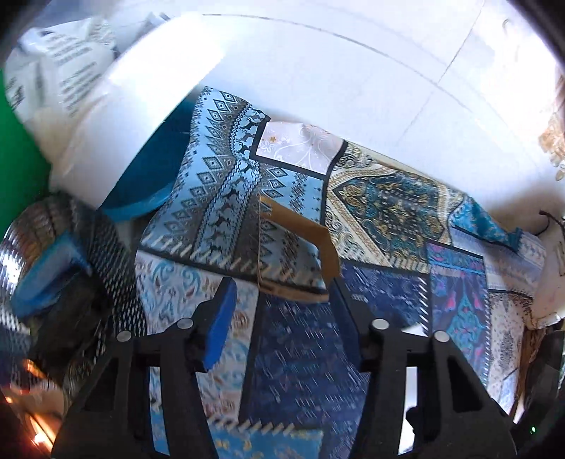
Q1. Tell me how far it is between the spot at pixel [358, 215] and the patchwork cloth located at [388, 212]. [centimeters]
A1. 4.8 cm

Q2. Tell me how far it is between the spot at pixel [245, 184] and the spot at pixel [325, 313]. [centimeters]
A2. 16.3 cm

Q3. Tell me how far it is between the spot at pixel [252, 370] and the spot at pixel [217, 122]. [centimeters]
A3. 26.6 cm

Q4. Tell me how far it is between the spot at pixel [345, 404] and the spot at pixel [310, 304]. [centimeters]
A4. 12.1 cm

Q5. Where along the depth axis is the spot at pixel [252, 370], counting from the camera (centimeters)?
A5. 17.3 cm

